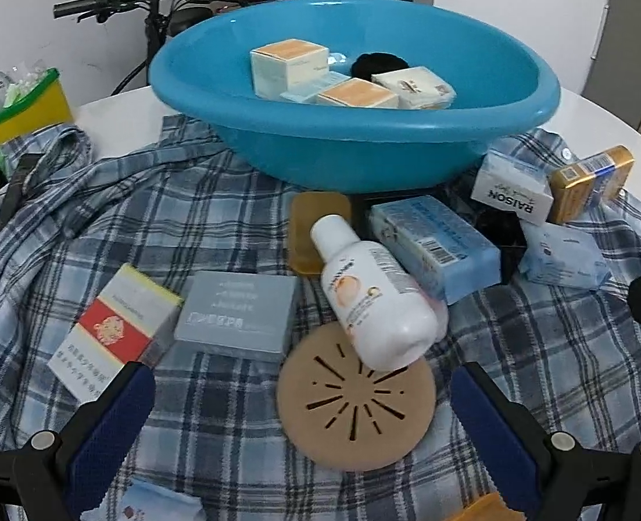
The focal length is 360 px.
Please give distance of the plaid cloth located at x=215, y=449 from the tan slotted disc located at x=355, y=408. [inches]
3.1 in
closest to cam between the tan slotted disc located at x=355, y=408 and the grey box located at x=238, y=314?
the tan slotted disc
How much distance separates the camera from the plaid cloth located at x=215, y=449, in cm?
16.5 cm
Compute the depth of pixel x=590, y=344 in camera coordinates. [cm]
18.5 cm
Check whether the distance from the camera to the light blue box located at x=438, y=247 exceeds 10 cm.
yes
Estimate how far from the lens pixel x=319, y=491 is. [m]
0.148 m
